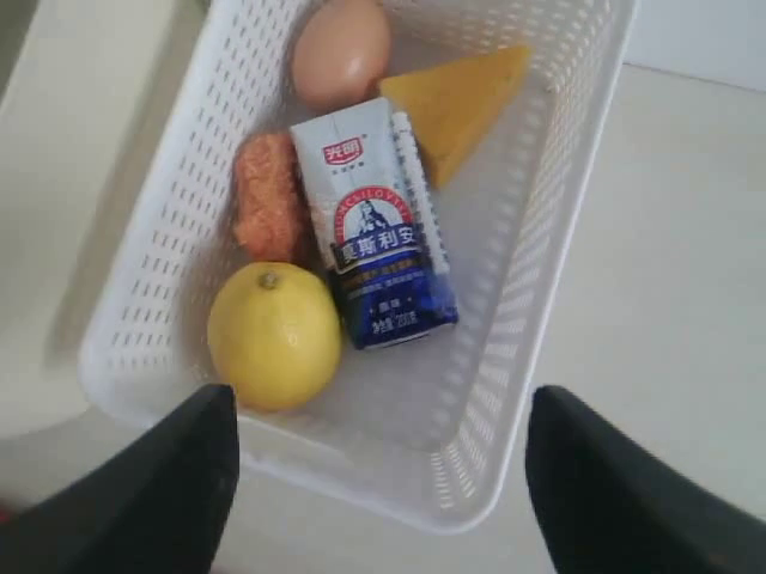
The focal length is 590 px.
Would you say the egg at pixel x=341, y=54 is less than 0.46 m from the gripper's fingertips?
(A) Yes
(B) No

(A)

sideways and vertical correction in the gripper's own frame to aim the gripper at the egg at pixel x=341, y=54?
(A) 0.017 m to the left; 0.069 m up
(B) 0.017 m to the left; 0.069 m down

(A)

